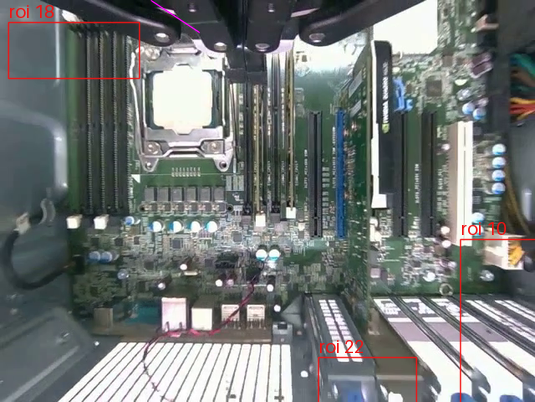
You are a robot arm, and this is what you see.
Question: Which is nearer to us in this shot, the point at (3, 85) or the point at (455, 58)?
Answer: The point at (3, 85).

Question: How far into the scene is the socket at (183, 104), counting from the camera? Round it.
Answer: Approx. 0.24 metres.

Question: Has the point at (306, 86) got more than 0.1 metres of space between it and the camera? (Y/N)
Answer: Y.

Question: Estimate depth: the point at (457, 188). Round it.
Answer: Approx. 0.23 metres.

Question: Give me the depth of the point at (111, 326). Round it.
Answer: Approx. 0.23 metres.

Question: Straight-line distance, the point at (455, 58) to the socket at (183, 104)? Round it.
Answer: Approx. 0.20 metres.

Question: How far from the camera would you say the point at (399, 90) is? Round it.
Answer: Approx. 0.23 metres.

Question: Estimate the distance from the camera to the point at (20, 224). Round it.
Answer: Approx. 0.21 metres.

